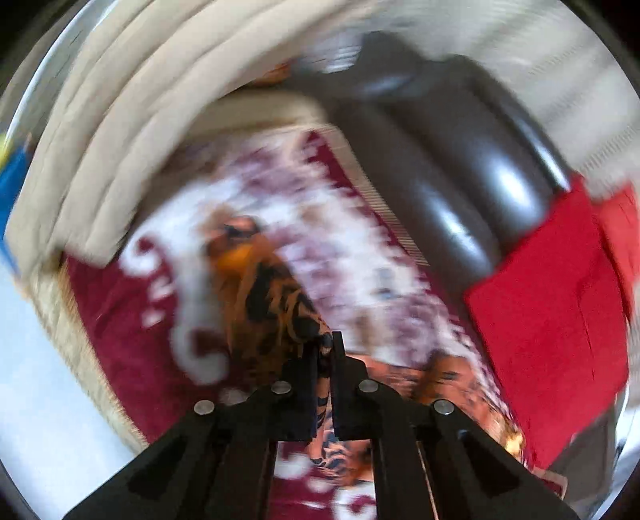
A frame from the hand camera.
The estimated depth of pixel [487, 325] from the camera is 309 millimetres.
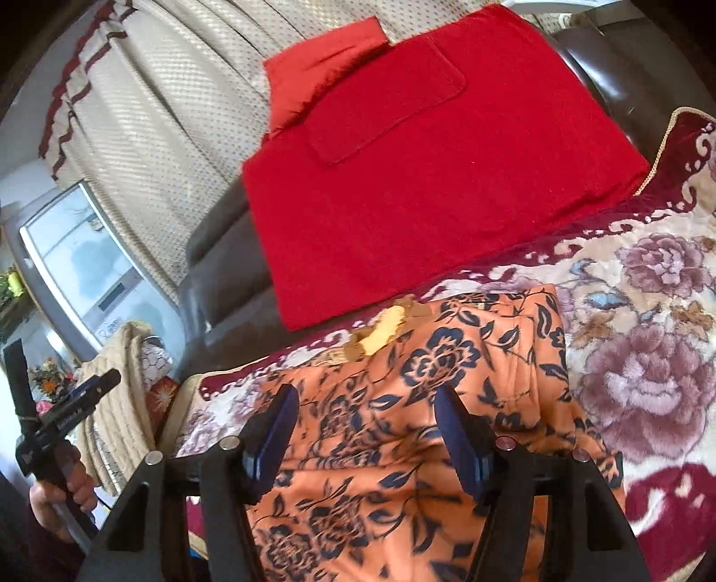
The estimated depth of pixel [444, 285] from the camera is 394 millimetres.
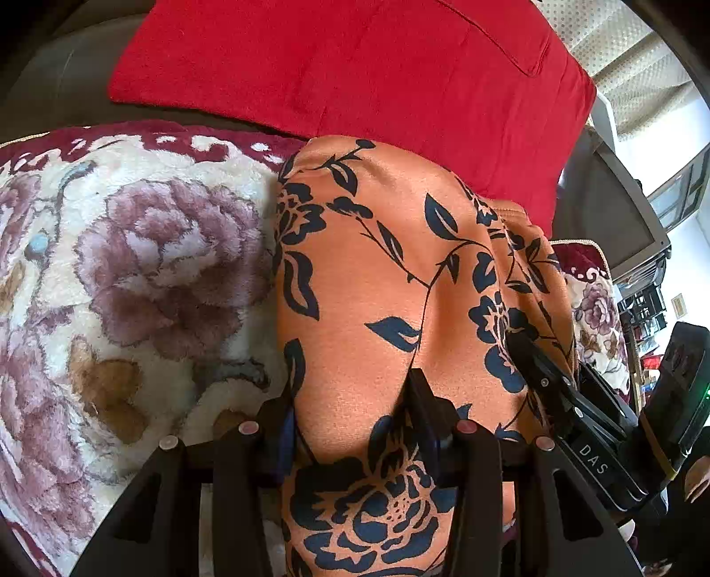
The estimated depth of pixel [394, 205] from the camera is 124 millimetres.
